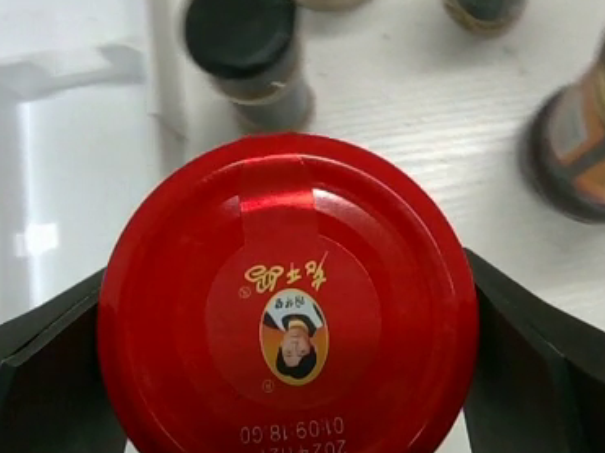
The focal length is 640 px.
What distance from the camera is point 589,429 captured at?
0.073 m

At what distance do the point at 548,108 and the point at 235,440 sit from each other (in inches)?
8.50

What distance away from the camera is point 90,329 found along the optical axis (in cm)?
11.1

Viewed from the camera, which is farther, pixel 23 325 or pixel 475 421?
pixel 475 421

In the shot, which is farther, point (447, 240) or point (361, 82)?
point (361, 82)

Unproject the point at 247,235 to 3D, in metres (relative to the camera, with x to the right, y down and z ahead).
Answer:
(-0.010, 0.001, 0.115)

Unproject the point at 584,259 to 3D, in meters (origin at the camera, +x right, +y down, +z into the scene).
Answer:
(0.132, 0.016, 0.297)

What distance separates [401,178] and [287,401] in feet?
0.142

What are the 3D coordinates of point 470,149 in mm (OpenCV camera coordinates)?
(81, -38, 307)

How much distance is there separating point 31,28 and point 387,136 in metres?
0.193

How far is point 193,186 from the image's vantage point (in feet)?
0.378

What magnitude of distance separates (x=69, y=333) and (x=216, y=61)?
0.430 ft

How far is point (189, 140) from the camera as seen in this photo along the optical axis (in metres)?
0.318

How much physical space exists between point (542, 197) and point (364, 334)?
0.220 meters

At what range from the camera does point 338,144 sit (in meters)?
0.117

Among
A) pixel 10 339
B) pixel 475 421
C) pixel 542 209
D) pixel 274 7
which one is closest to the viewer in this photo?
pixel 10 339

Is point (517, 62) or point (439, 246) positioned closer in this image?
point (439, 246)

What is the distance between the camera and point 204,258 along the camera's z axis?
4.50 inches

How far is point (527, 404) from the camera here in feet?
0.310

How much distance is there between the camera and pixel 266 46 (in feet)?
0.693

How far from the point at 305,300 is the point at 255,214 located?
0.058ft

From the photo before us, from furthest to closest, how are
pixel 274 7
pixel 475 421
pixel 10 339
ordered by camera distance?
pixel 274 7 > pixel 475 421 > pixel 10 339

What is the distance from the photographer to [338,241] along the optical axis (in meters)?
0.114
